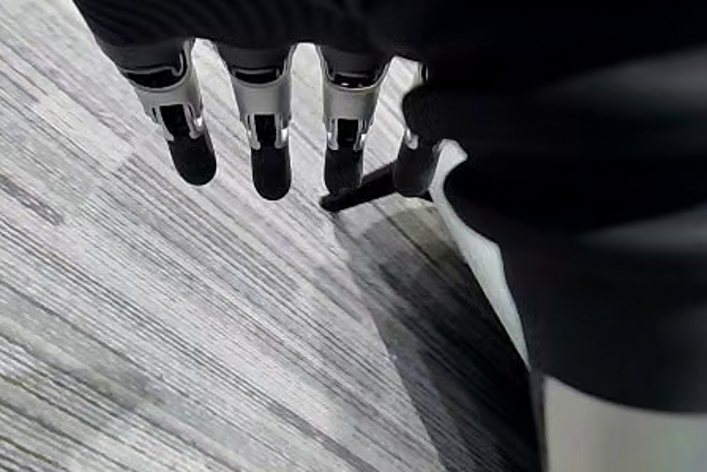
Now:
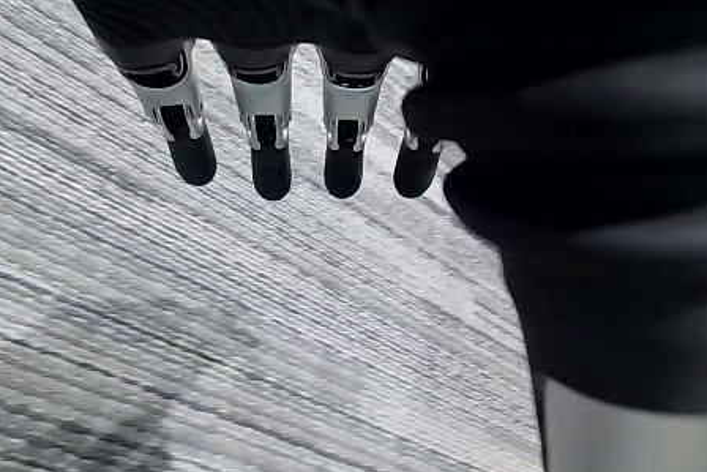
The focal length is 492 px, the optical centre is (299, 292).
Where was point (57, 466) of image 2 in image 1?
out of view
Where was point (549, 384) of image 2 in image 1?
on the gripper
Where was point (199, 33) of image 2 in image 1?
on the gripper
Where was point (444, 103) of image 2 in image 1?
on the gripper
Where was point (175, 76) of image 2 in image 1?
on the gripper
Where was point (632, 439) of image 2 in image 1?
on the gripper
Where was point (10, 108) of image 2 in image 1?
out of view
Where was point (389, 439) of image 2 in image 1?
out of view
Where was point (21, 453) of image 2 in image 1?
out of view
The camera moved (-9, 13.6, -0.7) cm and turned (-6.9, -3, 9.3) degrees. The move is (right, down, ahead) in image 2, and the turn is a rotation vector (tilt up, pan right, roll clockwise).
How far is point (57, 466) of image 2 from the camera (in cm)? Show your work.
Same point in image 1: out of view, so can't triangulate
Depth by eye ≈ 22.0 cm
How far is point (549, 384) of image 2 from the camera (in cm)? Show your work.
Same point in image 1: it moves with the camera, so can't triangulate
Depth by eye ≈ 7.1 cm
